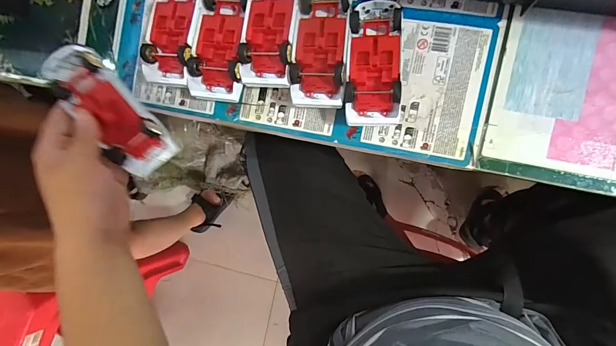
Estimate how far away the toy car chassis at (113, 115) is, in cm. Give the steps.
Edges: (52, 52), (160, 167)
Actual size ≈ 16.0 cm
Size in pixels = √((160 - 52)² + (167 - 52)²) = 158 px
Focal length ≈ 320 px
Distance = focal length · actual size / size in pixels = 320 · 16.0 / 158 = 32.4 cm
